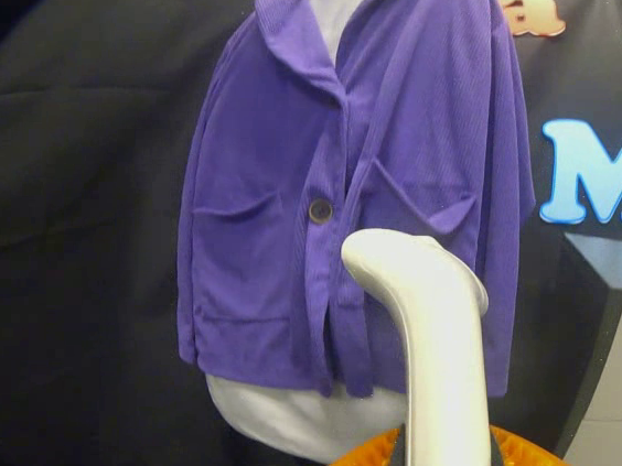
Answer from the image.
Please report the distance between the lens and the spot at pixel (612, 376).
20.8 cm
For this image, determine the depth of the spot at pixel (578, 393).
22.6 cm
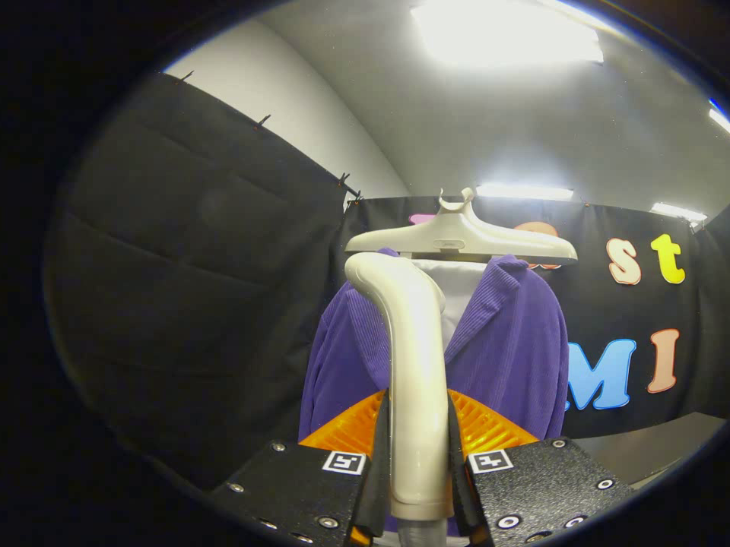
Please report the distance between the lens and the steamer handle near (413, 364).
11.6 cm
For this image, determine the depth of the spot at pixel (352, 452).
7.2 cm
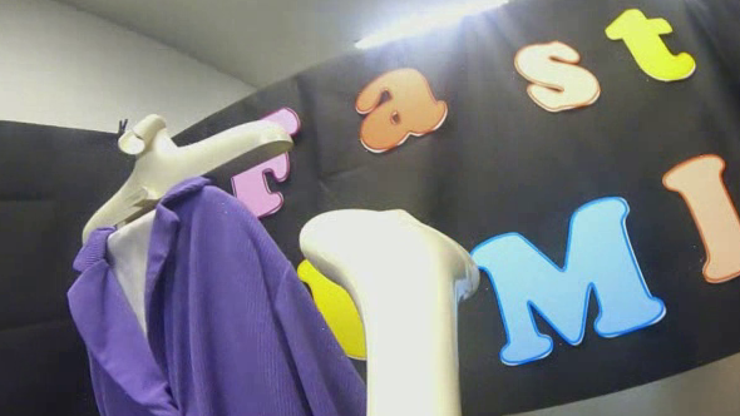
Please report the distance between the lens and the purple garment near (223, 355).
33.0 cm
For this image, determine the depth of the spot at pixel (126, 198).
46.8 cm
